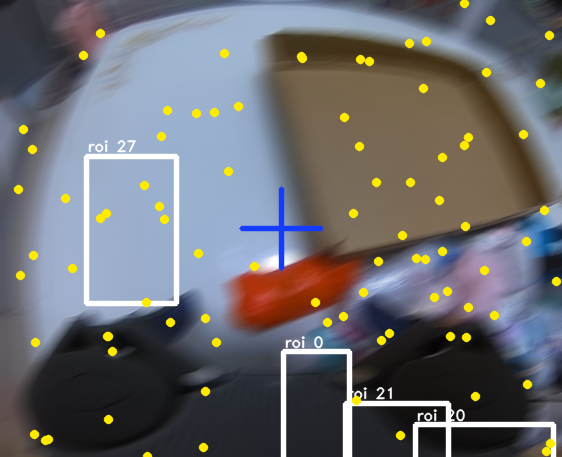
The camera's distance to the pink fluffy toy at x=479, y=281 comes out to 0.150m.
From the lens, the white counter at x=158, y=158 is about 0.198m away.
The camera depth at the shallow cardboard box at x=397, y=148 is 0.212m.
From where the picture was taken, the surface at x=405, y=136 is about 0.217m away.
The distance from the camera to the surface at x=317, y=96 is 0.219m.
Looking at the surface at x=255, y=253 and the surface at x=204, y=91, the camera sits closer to the surface at x=255, y=253.
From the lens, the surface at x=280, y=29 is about 0.257m away.
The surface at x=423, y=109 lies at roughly 0.231m from the camera.
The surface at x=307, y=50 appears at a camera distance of 0.210m.
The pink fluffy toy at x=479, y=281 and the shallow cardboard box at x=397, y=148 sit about 0.135m from each other.
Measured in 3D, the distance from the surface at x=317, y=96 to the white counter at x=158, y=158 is 0.154m.
